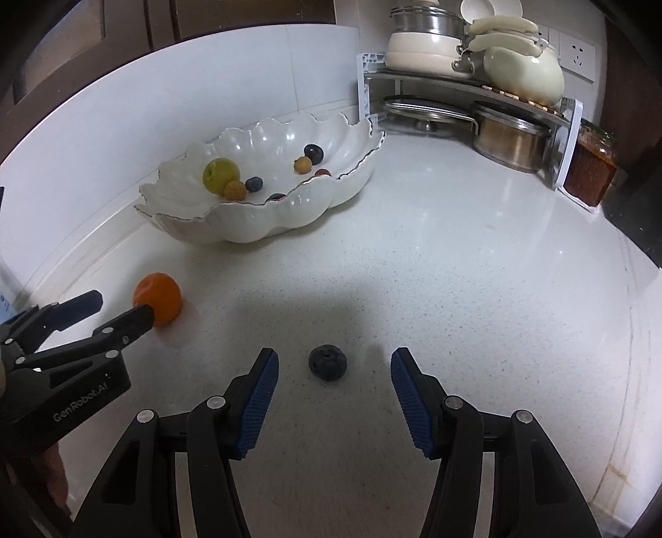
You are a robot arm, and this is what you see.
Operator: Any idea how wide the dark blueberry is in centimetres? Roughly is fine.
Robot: 2
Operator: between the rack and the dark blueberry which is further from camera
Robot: rack
